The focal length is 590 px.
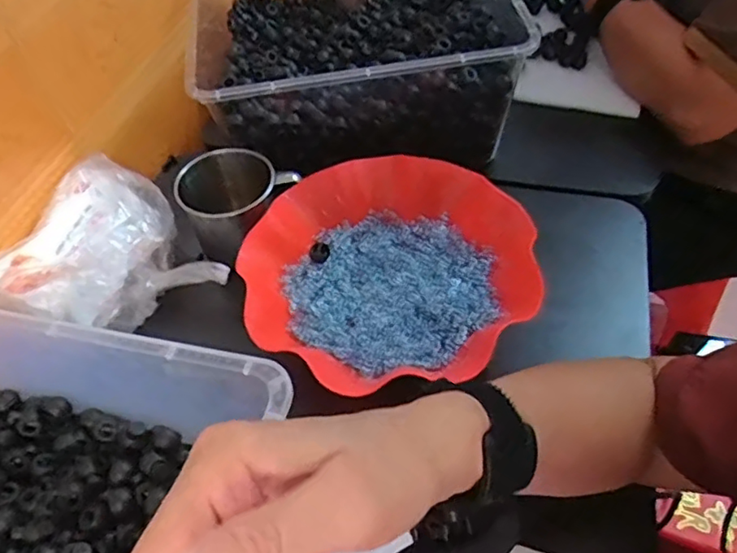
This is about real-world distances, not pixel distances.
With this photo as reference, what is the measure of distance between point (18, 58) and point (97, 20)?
0.102m

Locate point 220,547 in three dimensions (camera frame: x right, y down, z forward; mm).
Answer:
(-37, 69, 152)

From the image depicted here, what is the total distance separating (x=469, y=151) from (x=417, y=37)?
12.3 centimetres

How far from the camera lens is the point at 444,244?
0.509 meters

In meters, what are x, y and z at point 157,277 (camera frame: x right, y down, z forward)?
(-0.179, 0.001, 0.510)

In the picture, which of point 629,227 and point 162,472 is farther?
point 629,227

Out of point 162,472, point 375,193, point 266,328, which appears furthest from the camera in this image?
point 375,193

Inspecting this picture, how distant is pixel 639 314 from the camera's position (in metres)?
0.488

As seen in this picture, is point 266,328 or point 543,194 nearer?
point 266,328

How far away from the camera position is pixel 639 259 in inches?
19.98

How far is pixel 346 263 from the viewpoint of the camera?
511 millimetres

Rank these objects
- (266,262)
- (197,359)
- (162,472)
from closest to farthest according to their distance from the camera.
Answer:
(197,359), (162,472), (266,262)

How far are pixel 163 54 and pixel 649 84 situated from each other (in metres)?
0.501

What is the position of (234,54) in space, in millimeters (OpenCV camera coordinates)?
(-138, -229, 615)

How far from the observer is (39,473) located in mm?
389

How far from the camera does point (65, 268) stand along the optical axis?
453 millimetres

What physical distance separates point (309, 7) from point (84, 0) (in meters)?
0.251

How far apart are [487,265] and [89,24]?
1.345ft

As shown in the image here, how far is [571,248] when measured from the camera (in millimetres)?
527

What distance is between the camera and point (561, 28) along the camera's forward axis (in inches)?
28.29

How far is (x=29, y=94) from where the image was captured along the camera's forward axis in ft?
1.583

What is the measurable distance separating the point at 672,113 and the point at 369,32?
1.095ft

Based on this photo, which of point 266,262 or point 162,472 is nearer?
point 162,472
